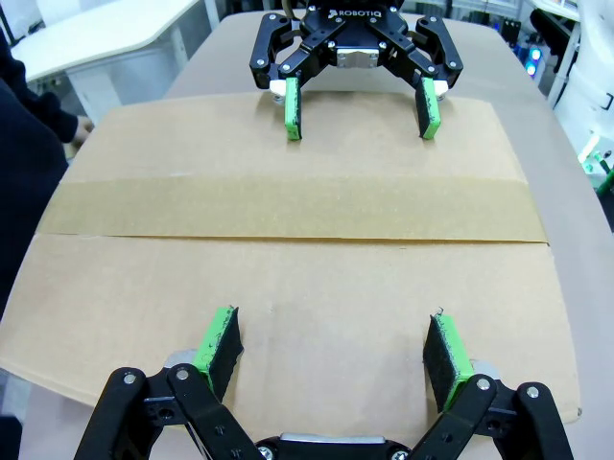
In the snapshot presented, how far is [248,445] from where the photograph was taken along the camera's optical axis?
6.9cm

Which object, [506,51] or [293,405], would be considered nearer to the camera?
[293,405]

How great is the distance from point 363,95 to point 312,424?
0.235 m

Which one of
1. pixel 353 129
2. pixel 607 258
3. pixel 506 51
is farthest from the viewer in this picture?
pixel 506 51

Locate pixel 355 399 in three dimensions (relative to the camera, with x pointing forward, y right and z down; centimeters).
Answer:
(13.2, 2.0, 6.8)

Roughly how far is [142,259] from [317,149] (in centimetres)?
12.6

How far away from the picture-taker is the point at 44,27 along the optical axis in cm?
121.7

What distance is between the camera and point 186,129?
0.244 meters

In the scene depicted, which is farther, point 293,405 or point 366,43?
point 366,43

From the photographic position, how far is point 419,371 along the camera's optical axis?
136mm

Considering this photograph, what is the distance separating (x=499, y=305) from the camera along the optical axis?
149 mm

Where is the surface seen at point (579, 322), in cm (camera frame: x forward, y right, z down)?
(24.1, 24.8, 8.0)

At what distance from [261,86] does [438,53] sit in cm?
14.2

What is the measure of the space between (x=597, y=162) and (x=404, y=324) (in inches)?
24.55

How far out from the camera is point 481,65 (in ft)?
1.577

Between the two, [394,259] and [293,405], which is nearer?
[293,405]

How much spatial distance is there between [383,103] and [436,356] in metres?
0.197

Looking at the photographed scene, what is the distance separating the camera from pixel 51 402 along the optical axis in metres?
0.230

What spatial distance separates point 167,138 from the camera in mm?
240

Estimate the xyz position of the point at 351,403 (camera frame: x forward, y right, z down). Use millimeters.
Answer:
(131, 18, 69)

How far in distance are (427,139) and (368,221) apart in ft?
0.268

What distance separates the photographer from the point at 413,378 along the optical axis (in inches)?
5.32

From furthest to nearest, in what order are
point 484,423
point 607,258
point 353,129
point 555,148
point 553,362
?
point 555,148, point 607,258, point 353,129, point 553,362, point 484,423
